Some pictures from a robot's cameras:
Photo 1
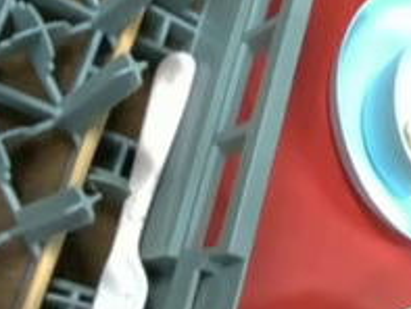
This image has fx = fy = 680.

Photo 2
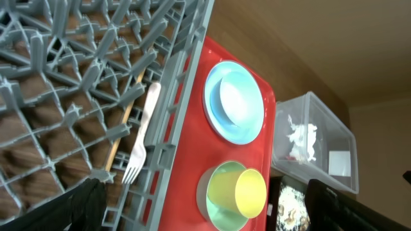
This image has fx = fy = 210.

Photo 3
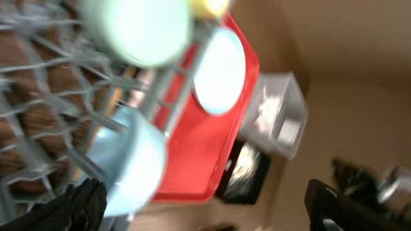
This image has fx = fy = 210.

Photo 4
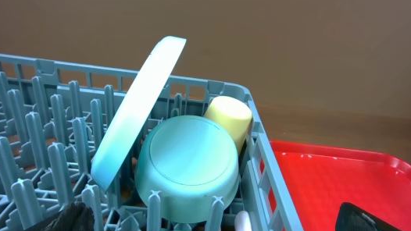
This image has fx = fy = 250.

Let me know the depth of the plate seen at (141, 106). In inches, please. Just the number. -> 8
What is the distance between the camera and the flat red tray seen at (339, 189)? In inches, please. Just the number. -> 15
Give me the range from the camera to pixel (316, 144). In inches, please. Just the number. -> 19
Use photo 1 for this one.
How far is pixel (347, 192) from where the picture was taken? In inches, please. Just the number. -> 16
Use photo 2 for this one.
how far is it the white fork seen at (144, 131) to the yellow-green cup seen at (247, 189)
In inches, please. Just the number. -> 8
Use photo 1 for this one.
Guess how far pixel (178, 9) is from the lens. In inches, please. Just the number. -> 14
